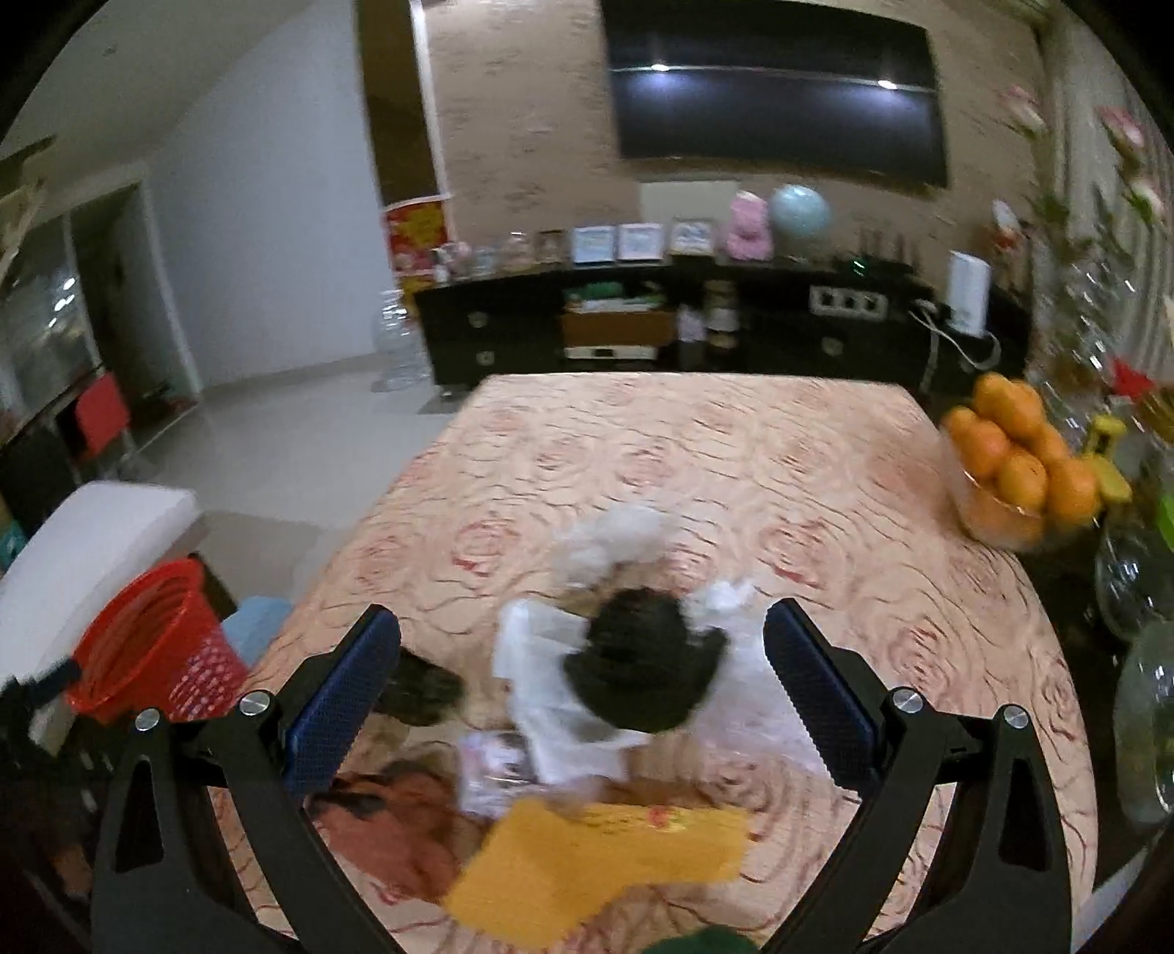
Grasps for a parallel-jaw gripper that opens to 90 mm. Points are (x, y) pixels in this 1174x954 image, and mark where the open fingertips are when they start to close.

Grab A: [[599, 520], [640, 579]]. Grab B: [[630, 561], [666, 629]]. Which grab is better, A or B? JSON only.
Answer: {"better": "A", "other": "finger_hits_object"}

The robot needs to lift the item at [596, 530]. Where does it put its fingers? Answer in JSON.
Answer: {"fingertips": [[552, 553], [671, 545]]}

